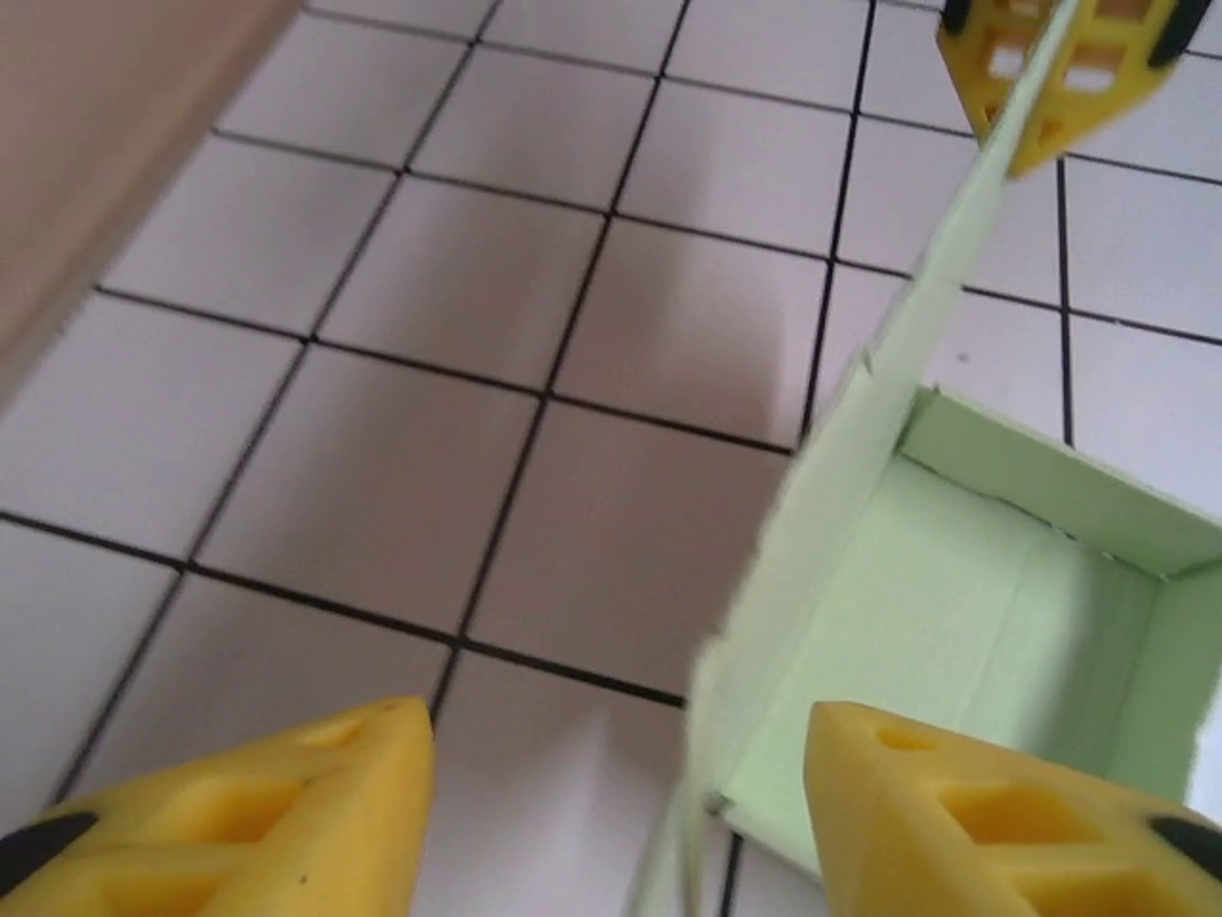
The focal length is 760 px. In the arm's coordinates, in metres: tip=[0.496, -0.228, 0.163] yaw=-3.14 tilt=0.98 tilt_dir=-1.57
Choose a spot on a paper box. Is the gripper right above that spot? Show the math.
Paper box: at (957, 574)
Spot straight below the gripper: (610, 826)
Gap right in the image ~ 0.121 m
Gap up in the image ~ 0.081 m
Image right, in the arm's axes = (cos(yaw), sin(yaw)) = (cos(-3.14), sin(-3.14)) = (-1.000, -0.002)
Image up, in the arm's axes = (-sin(yaw), cos(yaw)) = (0.002, -1.000)
Move = gap right * image right + gap up * image up = 0.121 * (-1.000, -0.002) + 0.081 * (0.002, -1.000) = (-0.121, -0.081) m
Target = tip + move = (0.496, -0.228) + (-0.121, -0.081) = (0.375, -0.309) m
Length of the move = sqrt((-0.121)**2 + (-0.081)**2) = 0.146 m
Lined up (within 0.02 m)? 0.146 >= 0.02, so no
